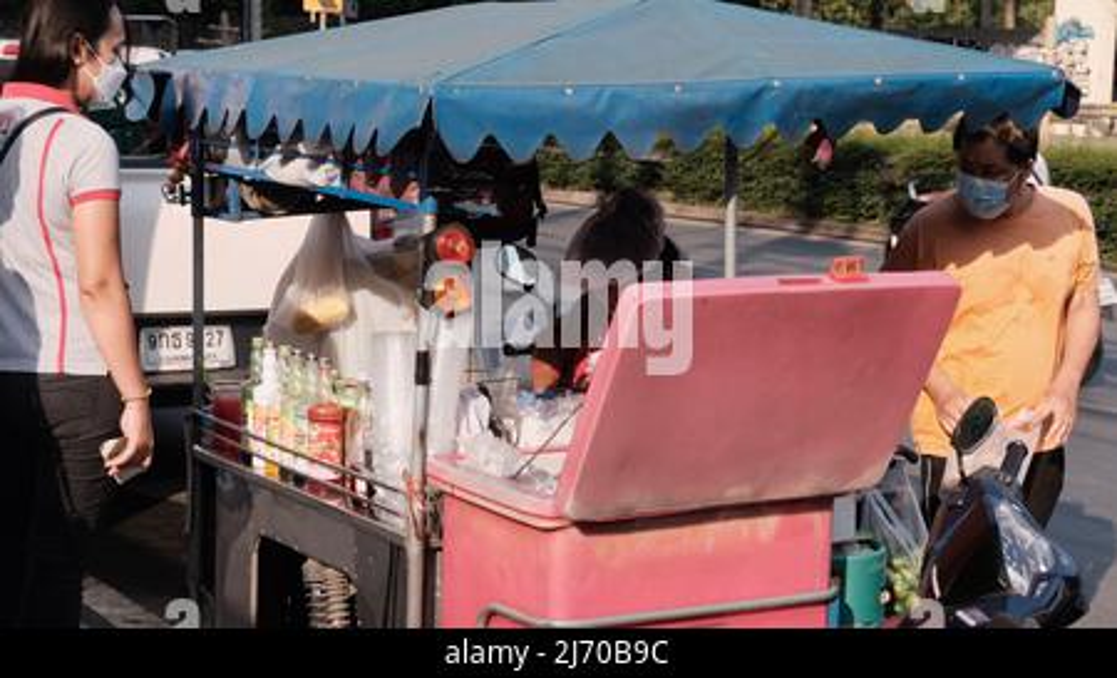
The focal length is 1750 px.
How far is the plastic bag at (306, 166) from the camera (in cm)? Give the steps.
Endpoints: (260, 167), (342, 167)
True size ≈ 22.0 cm
Apparent size = 342 − 260 = 82 px
Distance from the camera = focal length × true size ÷ apparent size = 1750 × 22.0 ÷ 82 = 469.5 cm
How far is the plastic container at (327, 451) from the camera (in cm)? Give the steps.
Endpoints: (327, 401), (327, 498)
True size ≈ 25.7 cm
Apparent size = 498 − 401 = 97 px
Distance from the camera = focal length × true size ÷ apparent size = 1750 × 25.7 ÷ 97 = 463.7 cm
